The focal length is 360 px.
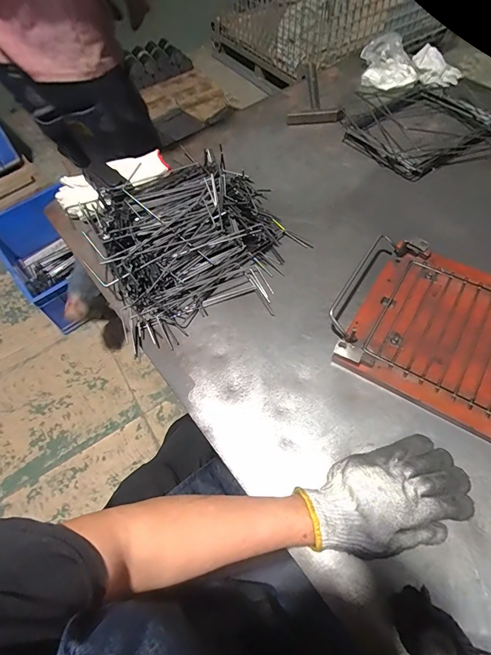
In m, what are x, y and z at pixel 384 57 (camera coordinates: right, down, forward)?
(0.334, -0.651, 0.873)

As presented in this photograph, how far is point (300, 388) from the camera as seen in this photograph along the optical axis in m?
0.49

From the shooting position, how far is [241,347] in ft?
1.71

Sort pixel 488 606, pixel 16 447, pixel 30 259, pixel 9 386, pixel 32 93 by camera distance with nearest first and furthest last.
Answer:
pixel 488 606
pixel 32 93
pixel 16 447
pixel 9 386
pixel 30 259

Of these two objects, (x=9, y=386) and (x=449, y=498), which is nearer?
(x=449, y=498)

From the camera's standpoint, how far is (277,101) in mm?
849

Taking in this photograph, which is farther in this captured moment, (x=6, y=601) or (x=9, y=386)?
(x=9, y=386)

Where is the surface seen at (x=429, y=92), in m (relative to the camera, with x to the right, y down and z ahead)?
(0.395, -0.504, 0.779)

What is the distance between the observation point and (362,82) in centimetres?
84.3

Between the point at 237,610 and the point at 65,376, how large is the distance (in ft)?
3.75

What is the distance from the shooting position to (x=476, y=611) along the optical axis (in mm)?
357

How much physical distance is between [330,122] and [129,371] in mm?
1005

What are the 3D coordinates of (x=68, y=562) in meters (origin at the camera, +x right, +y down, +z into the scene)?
(-0.118, 0.157, 0.241)

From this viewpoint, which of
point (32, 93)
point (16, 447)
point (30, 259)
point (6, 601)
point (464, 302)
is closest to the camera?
point (6, 601)

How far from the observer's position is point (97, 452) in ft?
3.85

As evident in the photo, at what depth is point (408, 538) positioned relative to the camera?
369mm

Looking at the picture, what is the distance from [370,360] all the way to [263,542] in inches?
10.15

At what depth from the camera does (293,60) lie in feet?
6.28

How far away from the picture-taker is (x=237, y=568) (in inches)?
20.93

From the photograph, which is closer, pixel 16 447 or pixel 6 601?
pixel 6 601

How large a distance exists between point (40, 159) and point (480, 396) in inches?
84.09

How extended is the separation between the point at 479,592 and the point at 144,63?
7.760ft

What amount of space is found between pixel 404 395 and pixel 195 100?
198.2 cm
